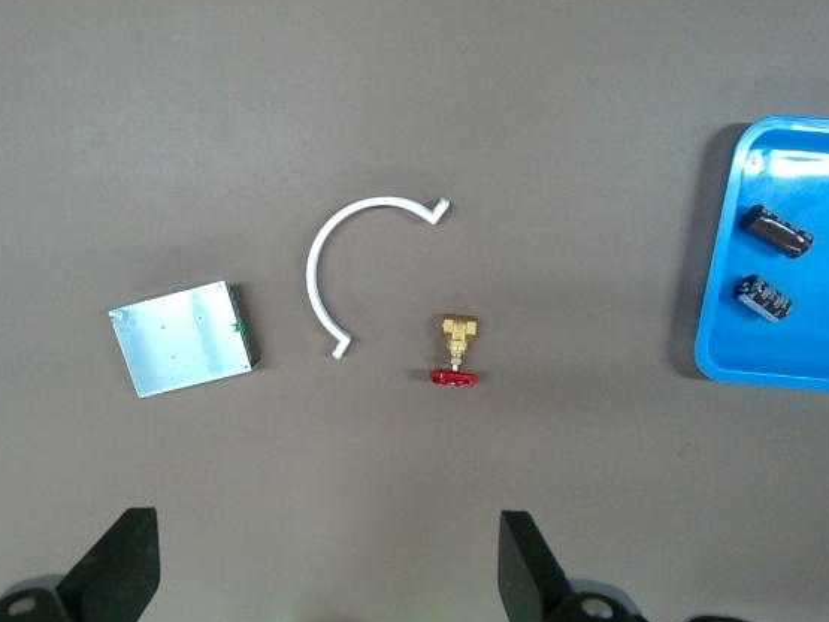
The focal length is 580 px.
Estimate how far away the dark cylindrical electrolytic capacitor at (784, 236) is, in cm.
53.2
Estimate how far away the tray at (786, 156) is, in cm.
57.3
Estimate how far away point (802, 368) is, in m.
0.61
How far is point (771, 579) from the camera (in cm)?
67.3
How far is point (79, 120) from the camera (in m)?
0.60
